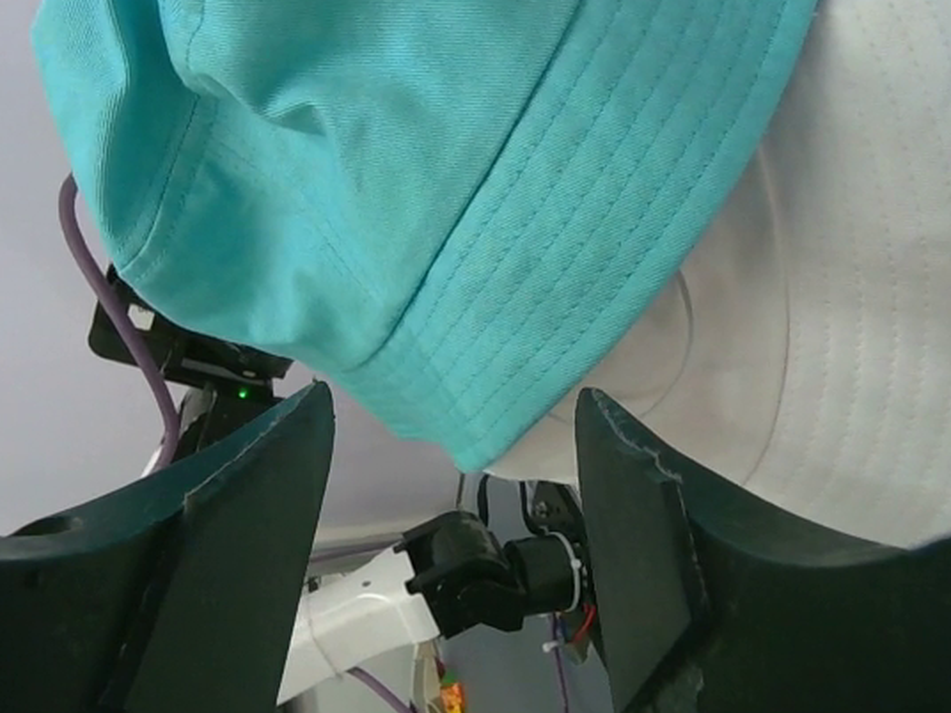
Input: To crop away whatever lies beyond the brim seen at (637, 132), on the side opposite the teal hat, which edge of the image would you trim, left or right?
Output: right
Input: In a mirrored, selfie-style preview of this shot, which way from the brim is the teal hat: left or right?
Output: right
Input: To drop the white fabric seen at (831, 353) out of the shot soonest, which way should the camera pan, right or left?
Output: left
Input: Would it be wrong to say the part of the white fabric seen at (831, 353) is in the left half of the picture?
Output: yes
